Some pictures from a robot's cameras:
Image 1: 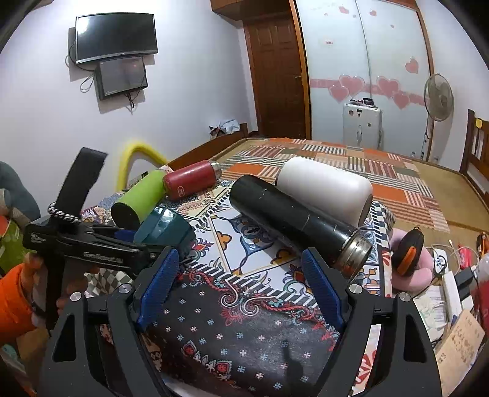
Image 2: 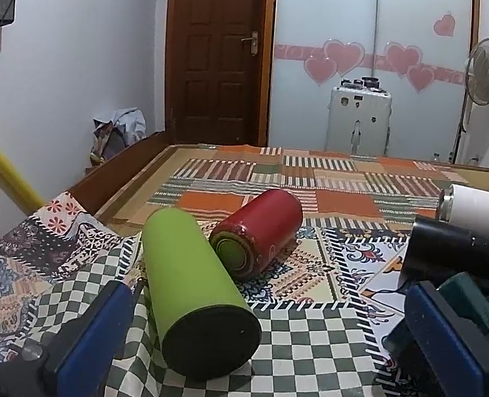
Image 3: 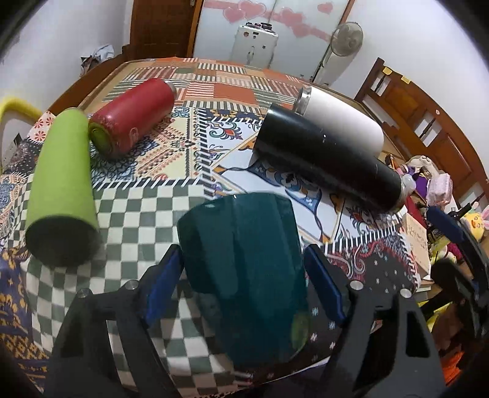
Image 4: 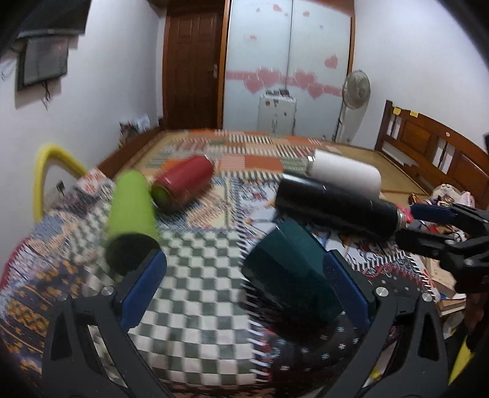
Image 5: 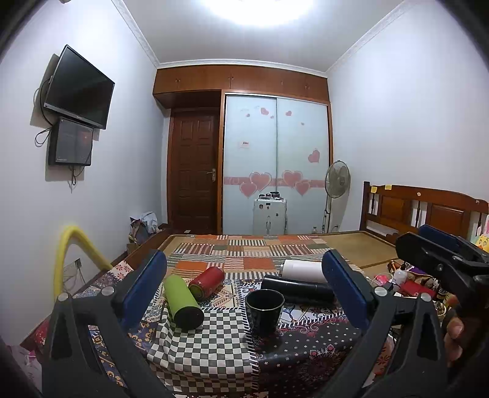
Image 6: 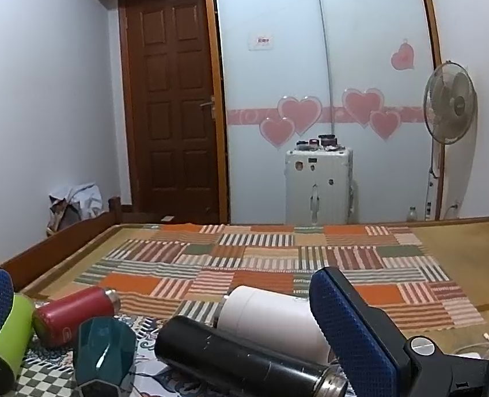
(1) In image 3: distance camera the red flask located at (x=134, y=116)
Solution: 0.154 m.
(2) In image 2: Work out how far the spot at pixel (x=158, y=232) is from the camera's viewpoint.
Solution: 0.271 m.
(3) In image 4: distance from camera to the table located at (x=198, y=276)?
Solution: 0.184 m.
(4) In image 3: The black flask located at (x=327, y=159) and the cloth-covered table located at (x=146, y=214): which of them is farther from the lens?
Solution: The black flask.
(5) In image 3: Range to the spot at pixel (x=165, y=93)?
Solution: 0.188 m.
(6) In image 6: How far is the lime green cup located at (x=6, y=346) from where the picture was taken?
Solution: 0.301 m.
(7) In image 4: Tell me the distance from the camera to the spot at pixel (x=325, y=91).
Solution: 1.831 m.
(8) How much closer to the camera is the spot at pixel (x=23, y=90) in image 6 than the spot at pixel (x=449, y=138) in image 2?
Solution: 0.396 m.
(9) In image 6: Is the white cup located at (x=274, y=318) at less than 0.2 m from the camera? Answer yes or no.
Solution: No.
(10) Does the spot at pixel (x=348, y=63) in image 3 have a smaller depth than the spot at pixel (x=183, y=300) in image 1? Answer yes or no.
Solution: No.
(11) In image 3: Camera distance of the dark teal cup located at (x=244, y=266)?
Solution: 0.082 m.
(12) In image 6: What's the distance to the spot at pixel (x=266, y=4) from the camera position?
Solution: 2.062 m.
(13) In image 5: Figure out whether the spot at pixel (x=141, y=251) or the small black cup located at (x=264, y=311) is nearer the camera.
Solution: The small black cup located at (x=264, y=311).
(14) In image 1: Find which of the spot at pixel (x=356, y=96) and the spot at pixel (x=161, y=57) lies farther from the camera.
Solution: The spot at pixel (x=356, y=96).
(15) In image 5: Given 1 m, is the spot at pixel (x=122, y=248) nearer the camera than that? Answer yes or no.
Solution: No.
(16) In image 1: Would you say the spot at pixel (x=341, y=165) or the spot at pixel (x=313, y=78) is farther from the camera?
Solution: The spot at pixel (x=313, y=78).
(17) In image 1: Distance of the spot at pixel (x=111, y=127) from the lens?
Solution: 1.037 m.
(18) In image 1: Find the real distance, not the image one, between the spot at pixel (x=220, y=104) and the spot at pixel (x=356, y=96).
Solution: 1.581 m.
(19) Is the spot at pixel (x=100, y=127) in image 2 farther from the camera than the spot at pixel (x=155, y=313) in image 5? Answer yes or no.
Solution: Yes.
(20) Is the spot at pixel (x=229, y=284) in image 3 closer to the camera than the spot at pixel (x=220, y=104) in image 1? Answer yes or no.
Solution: Yes.
